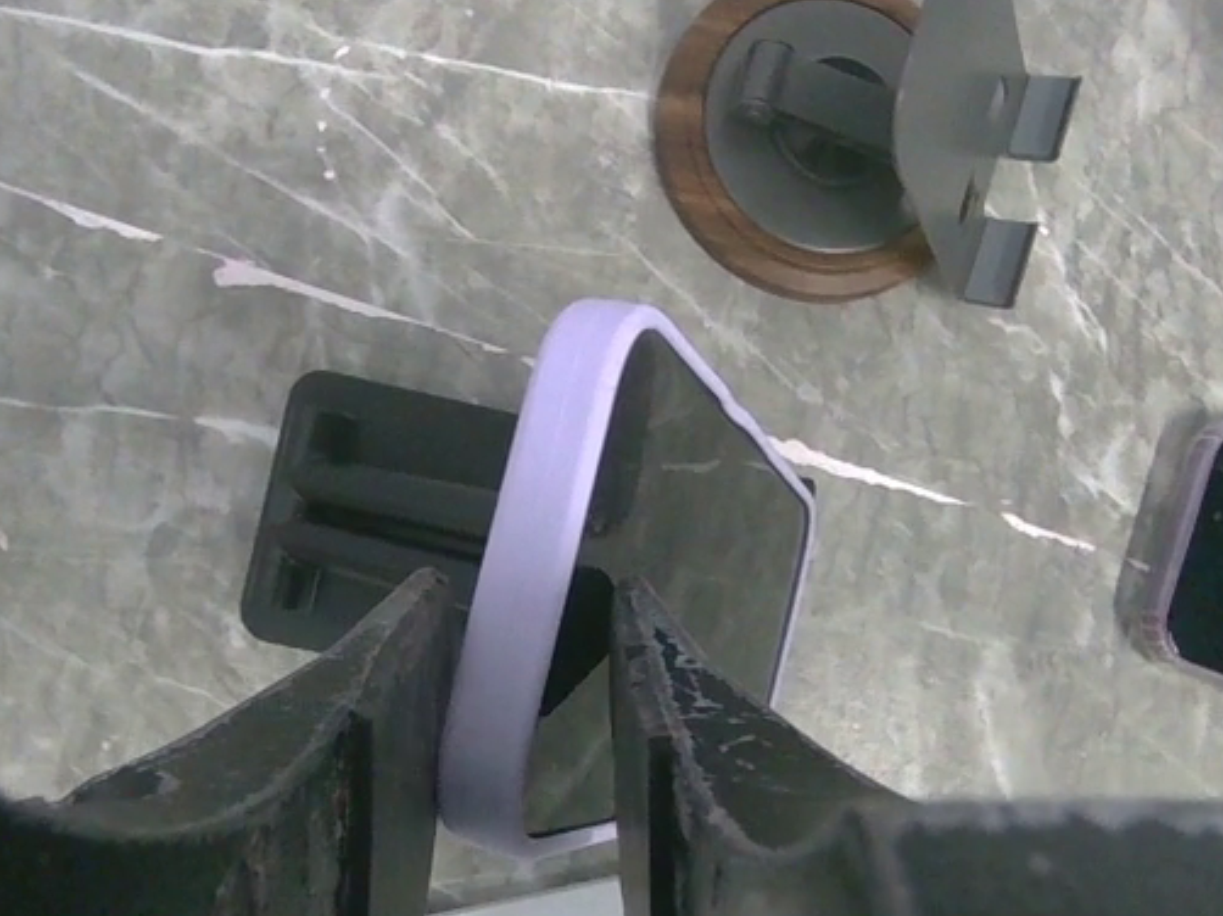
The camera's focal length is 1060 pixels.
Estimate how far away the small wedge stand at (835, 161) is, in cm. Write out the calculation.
Real size ~ 10.2 cm
Endpoints: (689, 227), (1029, 75)
Size in the image = sqrt((1029 - 689)**2 + (227 - 75)**2) = 372 px
Depth = focal length * real size / size in the image = 1060 * 10.2 / 372 = 29.1 cm
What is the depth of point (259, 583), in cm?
26.8
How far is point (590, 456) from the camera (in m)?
0.130
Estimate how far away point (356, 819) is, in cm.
8.2
